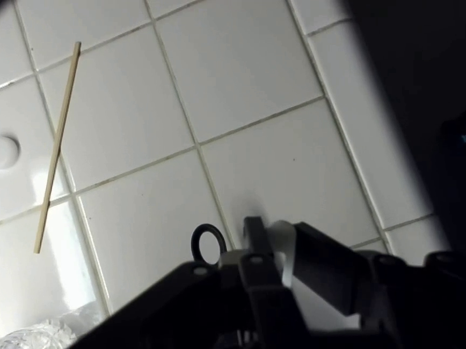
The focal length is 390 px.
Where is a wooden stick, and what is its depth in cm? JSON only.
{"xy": [77, 46], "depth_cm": 33.8}
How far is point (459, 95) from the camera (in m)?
1.120
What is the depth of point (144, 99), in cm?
32.3
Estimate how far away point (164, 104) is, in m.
0.319
